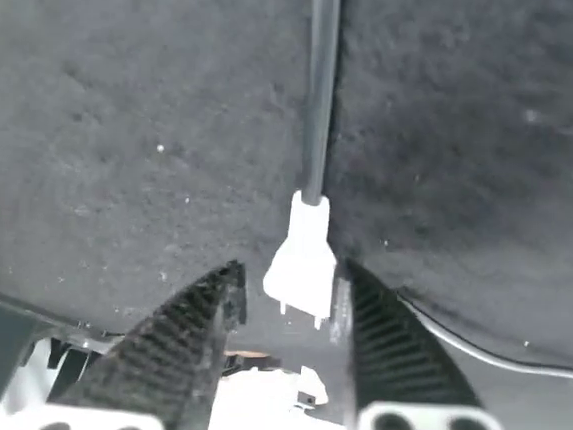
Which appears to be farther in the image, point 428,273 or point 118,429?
point 428,273

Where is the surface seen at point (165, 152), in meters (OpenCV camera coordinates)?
(-0.030, -0.015, 0.112)

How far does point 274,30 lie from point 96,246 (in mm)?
112

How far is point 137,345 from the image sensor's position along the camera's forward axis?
9.6cm

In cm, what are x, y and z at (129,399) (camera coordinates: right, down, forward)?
(-2.9, 3.4, 8.3)

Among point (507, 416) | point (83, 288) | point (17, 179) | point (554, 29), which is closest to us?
point (554, 29)

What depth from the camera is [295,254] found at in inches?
4.88

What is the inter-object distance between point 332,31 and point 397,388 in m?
0.065

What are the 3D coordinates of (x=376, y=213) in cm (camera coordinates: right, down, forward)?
(2.3, 0.0, 11.6)

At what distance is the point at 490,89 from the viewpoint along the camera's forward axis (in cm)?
8.1

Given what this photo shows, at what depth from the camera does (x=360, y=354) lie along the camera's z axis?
93 millimetres

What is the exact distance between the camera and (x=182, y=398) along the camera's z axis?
8.4 cm

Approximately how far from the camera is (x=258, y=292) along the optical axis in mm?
166

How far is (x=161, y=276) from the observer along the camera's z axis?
0.554ft

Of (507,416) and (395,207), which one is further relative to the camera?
(507,416)

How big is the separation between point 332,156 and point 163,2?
46 mm

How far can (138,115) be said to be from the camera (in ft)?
0.337

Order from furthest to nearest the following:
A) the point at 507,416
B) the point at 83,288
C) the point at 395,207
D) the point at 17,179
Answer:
1. the point at 507,416
2. the point at 83,288
3. the point at 17,179
4. the point at 395,207

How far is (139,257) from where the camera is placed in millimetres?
160

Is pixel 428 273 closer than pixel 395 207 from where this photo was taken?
No

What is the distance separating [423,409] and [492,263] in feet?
0.191
